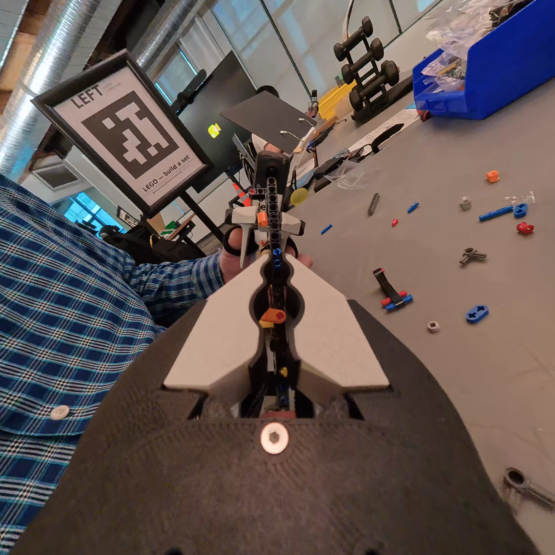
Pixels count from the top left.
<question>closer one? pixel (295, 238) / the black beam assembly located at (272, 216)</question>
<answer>the black beam assembly located at (272, 216)</answer>
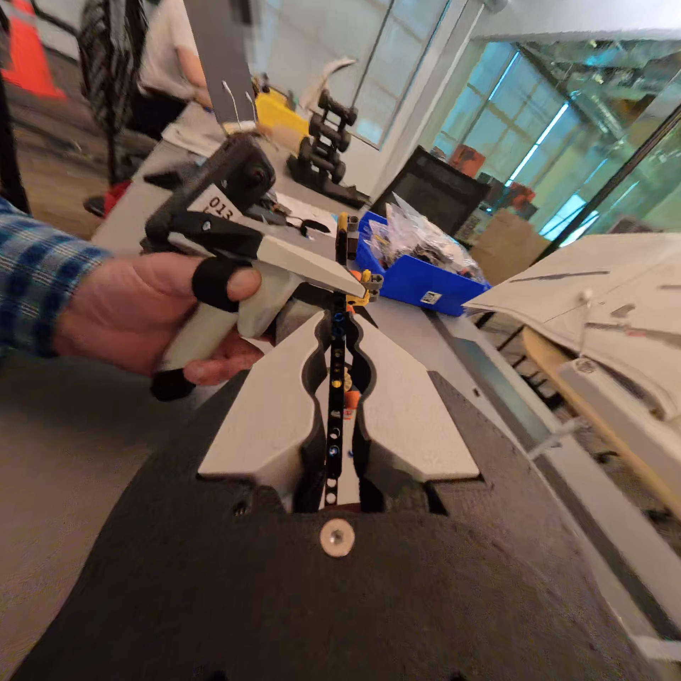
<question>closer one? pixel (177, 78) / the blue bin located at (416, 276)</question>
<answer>the blue bin located at (416, 276)</answer>
